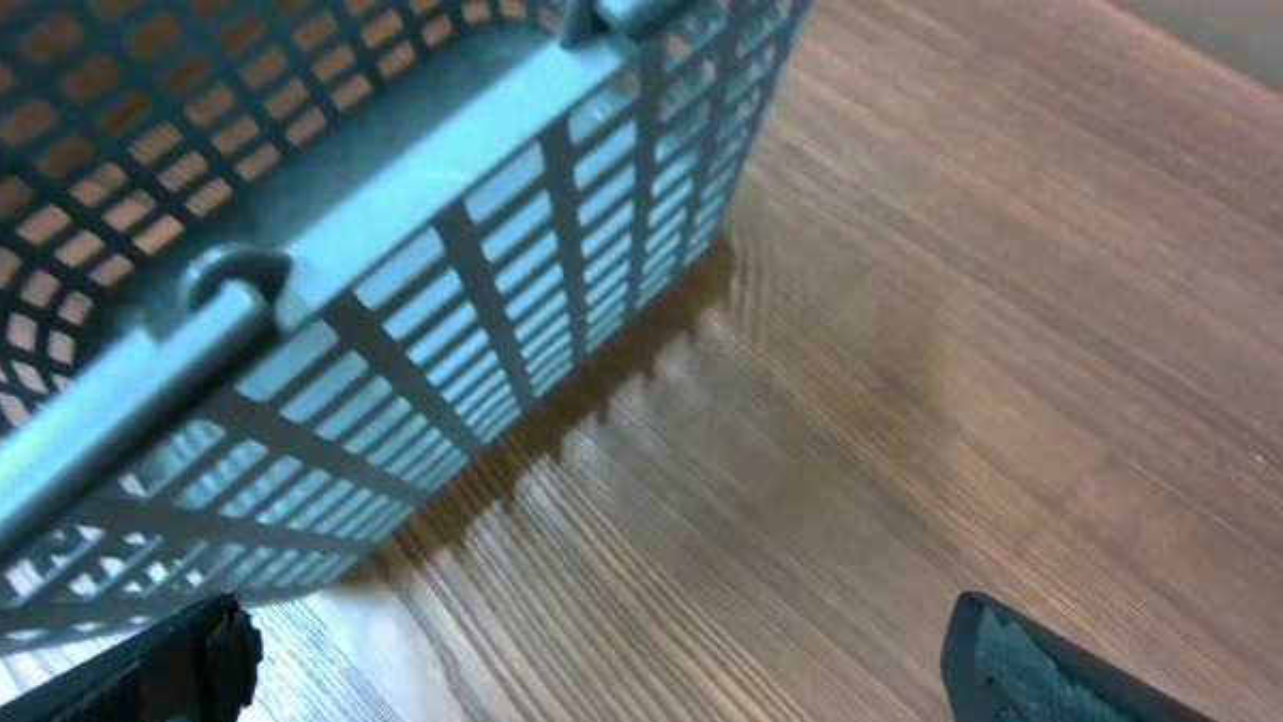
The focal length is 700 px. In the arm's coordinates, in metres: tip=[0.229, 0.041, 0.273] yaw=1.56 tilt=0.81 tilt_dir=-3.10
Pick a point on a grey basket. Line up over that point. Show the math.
Grey basket: at (294, 303)
Where the gripper would land: (622, 641)
Offset right in the image: about -0.060 m
Offset up in the image: about 0.059 m
Image right, in the arm's axes = (cos(yaw), sin(yaw)) = (cos(1.56), sin(1.56)) = (0.011, 1.000)
Image up, in the arm's axes = (-sin(yaw), cos(yaw)) = (-1.000, 0.011)
Move = offset right * image right + offset up * image up = -0.060 * (0.011, 1.000) + 0.059 * (-1.000, 0.011) = (-0.060, -0.059) m
Goal = tip + move = (0.229, 0.041) + (-0.060, -0.059) = (0.169, -0.018) m
Length of the move = sqrt((-0.060)^2 + (-0.059)^2) = 0.084 m
Lined up before the move (within 0.02 m)? 0.084 >= 0.02, so no
